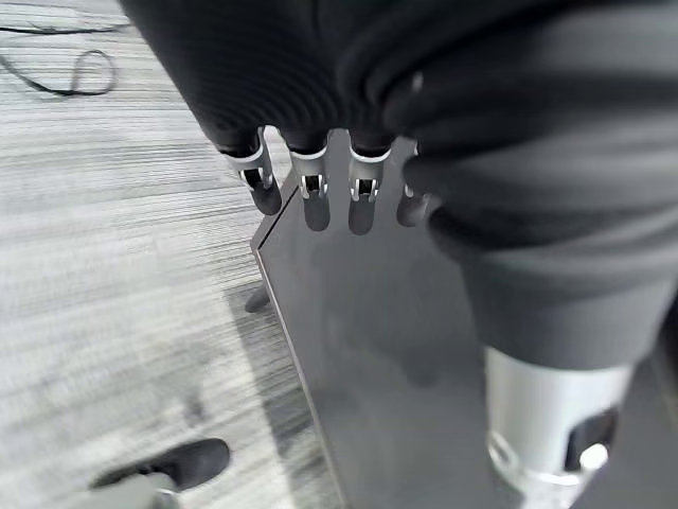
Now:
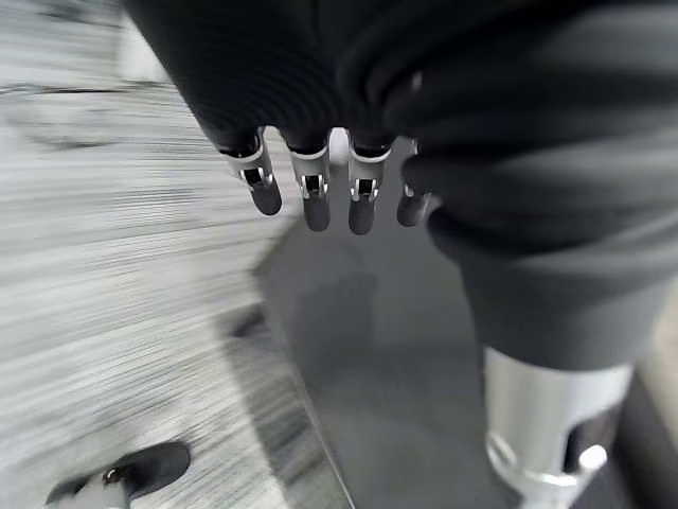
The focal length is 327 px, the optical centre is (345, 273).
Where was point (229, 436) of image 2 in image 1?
[238, 417]
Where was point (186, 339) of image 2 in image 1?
[197, 312]
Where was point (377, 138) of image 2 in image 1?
on the gripper
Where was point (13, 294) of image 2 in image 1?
[16, 258]
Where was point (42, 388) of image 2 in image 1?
[48, 358]
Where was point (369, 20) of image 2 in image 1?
on the gripper
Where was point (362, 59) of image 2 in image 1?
on the gripper
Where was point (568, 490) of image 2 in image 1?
on the gripper
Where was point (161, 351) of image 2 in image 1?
[170, 323]
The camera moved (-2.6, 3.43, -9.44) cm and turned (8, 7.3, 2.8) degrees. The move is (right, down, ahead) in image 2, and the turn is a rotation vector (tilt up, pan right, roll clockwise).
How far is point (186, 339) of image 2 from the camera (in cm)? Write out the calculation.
Same point in image 1: (197, 312)
Lens distortion: small
Without the rotation = (197, 312) rotated by (-8, -7.3, -2.8) degrees = (141, 373)
Parallax in x = 141 - 186 = -45 px
Pixels from centre = 141 - 345 = -204 px
Depth = (focal length · move right - pixels from centre · move ahead) / parallax = (327 · (-2.6) - (-204) · (-9.44)) / (-45) = (-850.2 - 1925.76) / (-45) = -2775.96 / (-45) = 61.7 cm
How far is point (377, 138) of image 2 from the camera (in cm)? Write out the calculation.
Same point in image 1: it moves with the camera, so can't triangulate
Depth ≈ 10.7 cm
